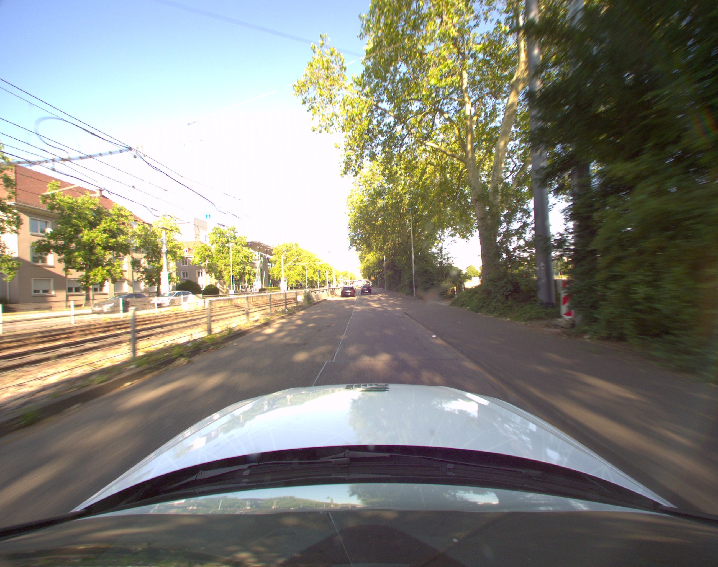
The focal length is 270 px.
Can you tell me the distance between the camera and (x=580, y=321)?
628 cm

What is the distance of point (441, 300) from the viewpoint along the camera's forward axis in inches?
766

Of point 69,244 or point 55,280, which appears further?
point 55,280

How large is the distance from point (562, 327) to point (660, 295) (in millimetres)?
3924

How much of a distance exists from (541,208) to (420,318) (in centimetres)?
574

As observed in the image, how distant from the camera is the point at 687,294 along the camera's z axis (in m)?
3.38

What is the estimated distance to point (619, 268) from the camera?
174 inches

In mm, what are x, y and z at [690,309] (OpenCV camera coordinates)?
(4566, 384, 3754)

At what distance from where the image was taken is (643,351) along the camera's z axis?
398 centimetres

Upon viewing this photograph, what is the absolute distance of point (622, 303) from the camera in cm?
506

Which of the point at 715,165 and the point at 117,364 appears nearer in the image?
the point at 715,165

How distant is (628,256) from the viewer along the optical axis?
484 centimetres

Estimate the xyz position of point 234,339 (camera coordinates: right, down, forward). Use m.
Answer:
(-3.77, 1.66, 7.81)

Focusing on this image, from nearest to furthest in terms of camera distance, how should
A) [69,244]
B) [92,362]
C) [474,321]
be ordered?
[92,362]
[474,321]
[69,244]

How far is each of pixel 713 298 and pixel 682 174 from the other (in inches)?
80.8

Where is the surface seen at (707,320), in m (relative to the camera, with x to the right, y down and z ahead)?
(4.31, 0.47, 3.37)

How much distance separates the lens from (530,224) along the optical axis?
9332mm

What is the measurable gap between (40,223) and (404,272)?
146 feet

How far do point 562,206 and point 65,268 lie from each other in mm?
46511

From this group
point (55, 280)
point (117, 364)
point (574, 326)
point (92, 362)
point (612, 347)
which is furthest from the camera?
point (55, 280)

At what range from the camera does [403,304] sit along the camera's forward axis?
1994cm

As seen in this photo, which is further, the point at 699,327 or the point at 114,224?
the point at 114,224

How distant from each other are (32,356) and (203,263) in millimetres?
65523
